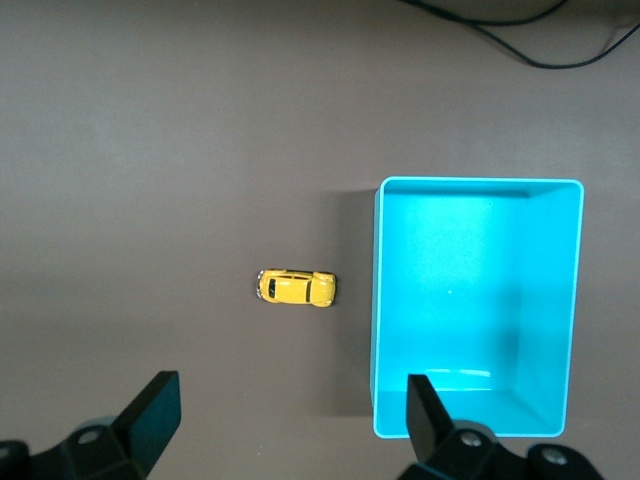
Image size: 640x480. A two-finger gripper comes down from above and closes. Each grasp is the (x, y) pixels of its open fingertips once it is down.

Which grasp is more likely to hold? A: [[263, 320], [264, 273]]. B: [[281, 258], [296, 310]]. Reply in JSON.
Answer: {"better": "B", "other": "slips"}

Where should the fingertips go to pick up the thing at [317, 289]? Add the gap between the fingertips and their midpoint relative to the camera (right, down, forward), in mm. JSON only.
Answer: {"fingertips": [[295, 306], [298, 264]], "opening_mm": 60, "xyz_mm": [-36, 62, 550]}

